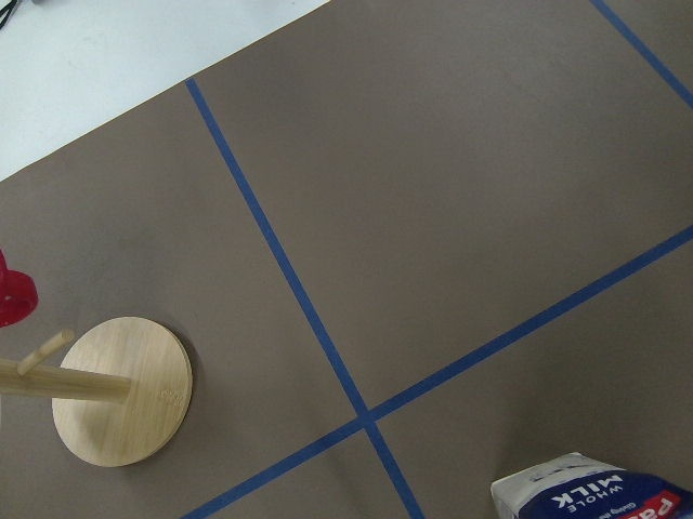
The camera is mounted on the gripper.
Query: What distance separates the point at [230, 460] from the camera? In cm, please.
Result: I'd estimate 42.1 cm.
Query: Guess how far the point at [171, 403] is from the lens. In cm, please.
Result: Roughly 43.0 cm from the viewpoint.
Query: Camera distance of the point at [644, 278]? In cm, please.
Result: Looks like 42.0 cm.
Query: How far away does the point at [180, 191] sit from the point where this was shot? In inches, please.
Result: Estimated at 19.8 in.
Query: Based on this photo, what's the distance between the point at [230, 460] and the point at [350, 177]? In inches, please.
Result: 10.8 in
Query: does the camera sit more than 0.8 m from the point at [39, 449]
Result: Nope
